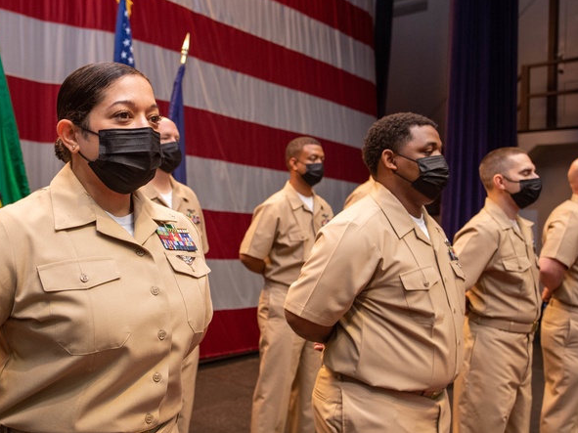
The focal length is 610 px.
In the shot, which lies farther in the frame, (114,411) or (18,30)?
(18,30)

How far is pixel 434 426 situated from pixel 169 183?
5.75ft

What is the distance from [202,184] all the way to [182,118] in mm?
1045

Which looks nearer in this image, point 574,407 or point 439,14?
point 574,407

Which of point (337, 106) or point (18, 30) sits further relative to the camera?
point (337, 106)

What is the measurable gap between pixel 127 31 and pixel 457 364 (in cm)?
305

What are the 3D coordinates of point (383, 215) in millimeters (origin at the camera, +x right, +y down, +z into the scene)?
(257, -3, 1698)

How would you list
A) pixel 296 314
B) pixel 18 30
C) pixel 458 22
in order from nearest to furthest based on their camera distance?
1. pixel 296 314
2. pixel 18 30
3. pixel 458 22

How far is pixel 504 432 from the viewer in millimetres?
2425

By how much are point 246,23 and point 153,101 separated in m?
4.63

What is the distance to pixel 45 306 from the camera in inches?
37.0

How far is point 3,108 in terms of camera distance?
2.95 meters

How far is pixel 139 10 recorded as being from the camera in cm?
461

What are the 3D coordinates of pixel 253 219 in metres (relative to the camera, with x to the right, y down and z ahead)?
(-0.20, 0.02, 3.28)

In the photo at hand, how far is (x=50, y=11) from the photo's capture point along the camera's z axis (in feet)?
13.1

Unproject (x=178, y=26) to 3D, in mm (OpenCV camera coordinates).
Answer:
(-907, -1549, 4898)

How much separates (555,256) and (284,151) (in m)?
3.29

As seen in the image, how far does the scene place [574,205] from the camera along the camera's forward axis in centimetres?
302

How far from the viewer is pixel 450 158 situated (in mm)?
6244

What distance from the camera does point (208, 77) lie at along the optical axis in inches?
202

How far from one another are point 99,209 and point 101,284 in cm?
15

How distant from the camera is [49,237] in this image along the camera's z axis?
975 millimetres

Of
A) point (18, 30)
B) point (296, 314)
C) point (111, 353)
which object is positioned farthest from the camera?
point (18, 30)
